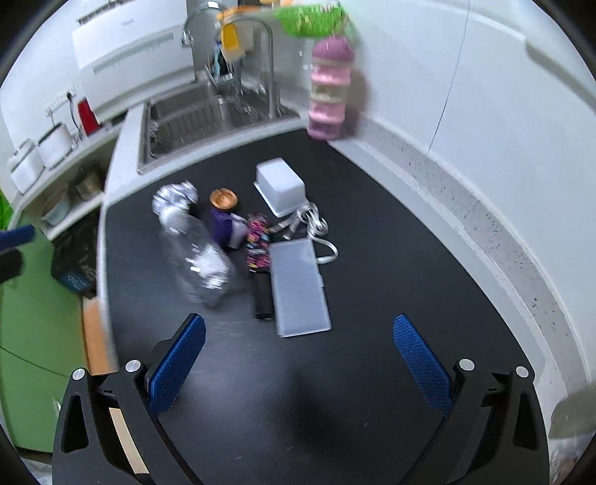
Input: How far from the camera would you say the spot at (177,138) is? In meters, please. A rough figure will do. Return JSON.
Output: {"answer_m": 0.63}
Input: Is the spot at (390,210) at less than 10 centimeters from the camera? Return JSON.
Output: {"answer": false}
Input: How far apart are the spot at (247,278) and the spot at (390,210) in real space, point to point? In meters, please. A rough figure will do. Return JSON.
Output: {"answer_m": 0.22}
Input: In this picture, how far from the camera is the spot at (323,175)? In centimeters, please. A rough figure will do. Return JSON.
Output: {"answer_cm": 35}
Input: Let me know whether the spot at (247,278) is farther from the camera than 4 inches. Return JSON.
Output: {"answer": true}
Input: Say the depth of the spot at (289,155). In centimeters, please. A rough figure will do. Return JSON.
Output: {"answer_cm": 39}
